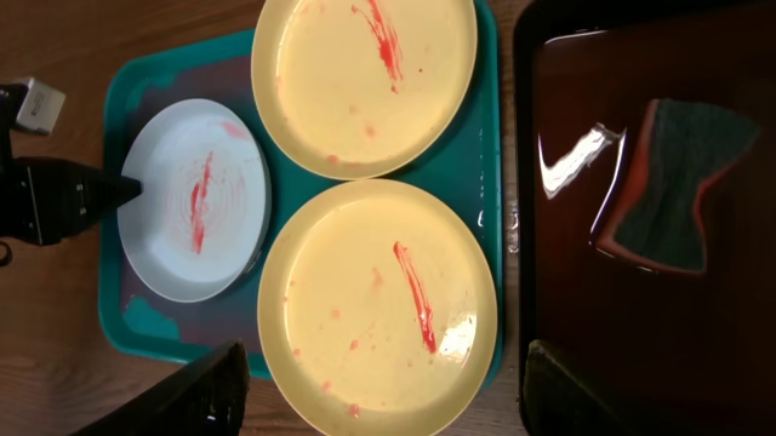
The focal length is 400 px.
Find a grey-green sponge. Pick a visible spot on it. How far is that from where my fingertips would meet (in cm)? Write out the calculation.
Where the fingertips would meet: at (383, 360), depth ~ 9.5 cm
Grey-green sponge: at (673, 182), depth ~ 23.5 cm
Forward = object depth - fingertip depth = 23.5 - 9.5 = 14.0 cm
Right of the fingertips ~ 17.4 cm
Down from the fingertips ~ -5.5 cm
Total distance = sqrt(forward**2 + right**2 + down**2) = sqrt(14.0**2 + 17.4**2 + (-5.5)**2) = 23.0 cm
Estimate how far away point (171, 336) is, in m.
0.392
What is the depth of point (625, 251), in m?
0.243
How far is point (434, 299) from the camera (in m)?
0.279
